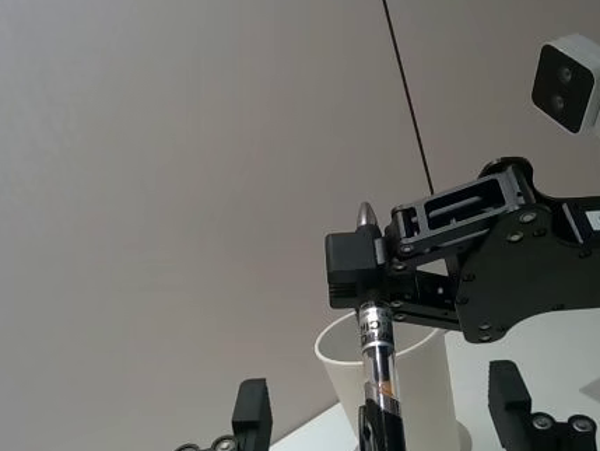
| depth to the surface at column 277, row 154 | 465 mm |
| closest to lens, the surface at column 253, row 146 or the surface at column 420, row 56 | The surface at column 253, row 146 |
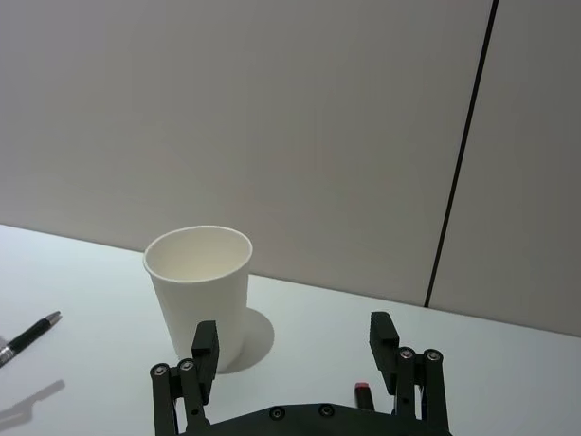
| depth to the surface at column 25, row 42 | 430 mm |
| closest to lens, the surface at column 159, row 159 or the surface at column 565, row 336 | The surface at column 565, row 336 |
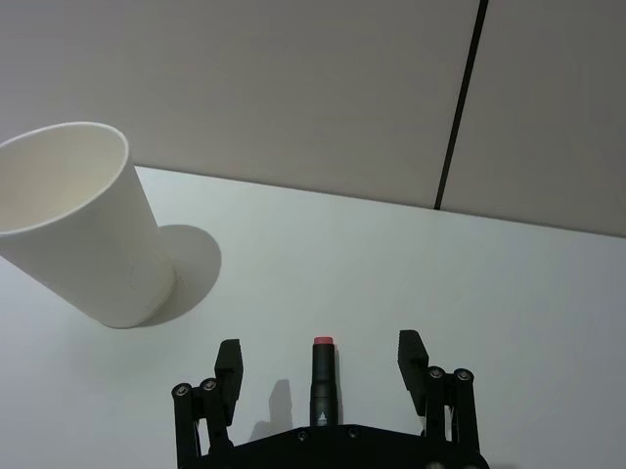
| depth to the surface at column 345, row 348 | 242 mm |
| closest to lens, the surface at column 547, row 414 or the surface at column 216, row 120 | The surface at column 547, row 414 |
